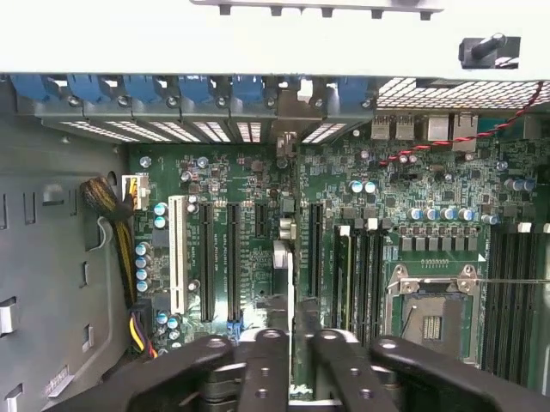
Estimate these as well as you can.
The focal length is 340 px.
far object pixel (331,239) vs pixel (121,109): pixel (331,239)
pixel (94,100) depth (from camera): 5.3 inches
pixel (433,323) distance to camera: 10.5 inches
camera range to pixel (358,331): 10.4 inches
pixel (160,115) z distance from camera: 5.6 inches
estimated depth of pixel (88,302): 7.9 inches
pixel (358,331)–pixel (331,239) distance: 3.0 inches
